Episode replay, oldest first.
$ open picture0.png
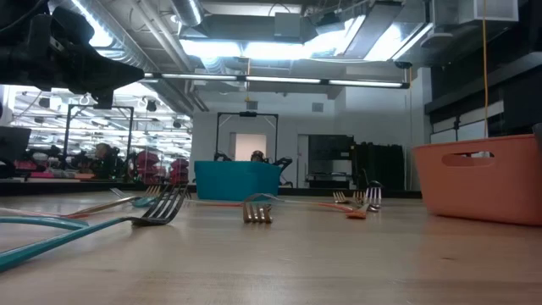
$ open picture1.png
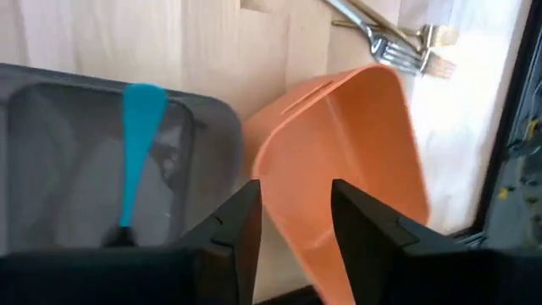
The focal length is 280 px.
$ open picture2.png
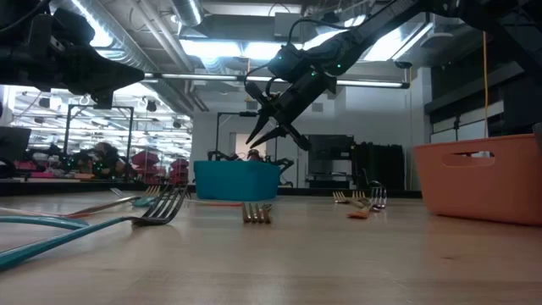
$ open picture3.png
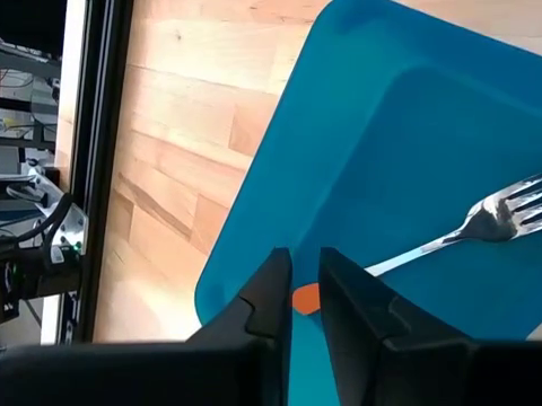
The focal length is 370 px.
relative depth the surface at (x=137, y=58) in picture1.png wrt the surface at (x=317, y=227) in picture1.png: -11.4 cm
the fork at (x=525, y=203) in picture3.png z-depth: 16.1 cm
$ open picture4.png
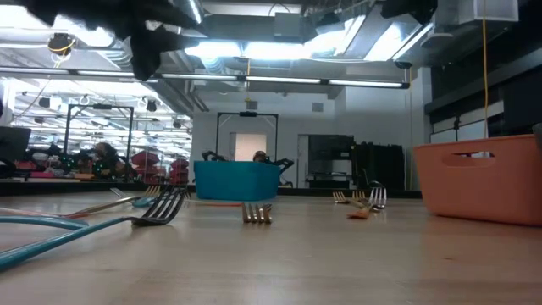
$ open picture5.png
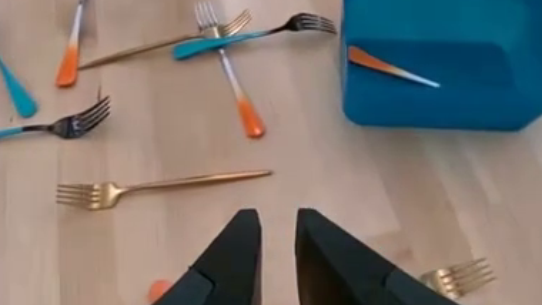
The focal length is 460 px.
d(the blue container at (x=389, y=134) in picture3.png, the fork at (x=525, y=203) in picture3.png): 7.3 cm
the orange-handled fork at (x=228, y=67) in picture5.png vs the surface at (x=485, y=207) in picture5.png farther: the orange-handled fork at (x=228, y=67) in picture5.png
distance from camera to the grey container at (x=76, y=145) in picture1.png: 19.7 cm
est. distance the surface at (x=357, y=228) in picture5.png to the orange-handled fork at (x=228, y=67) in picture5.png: 20.5 cm
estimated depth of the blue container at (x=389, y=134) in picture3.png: 20.2 cm
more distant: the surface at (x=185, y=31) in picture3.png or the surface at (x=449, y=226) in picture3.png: the surface at (x=185, y=31) in picture3.png
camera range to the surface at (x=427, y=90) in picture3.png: 18.7 cm
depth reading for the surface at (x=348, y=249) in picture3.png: 22.1 cm
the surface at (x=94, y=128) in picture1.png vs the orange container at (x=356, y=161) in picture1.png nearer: the surface at (x=94, y=128) in picture1.png
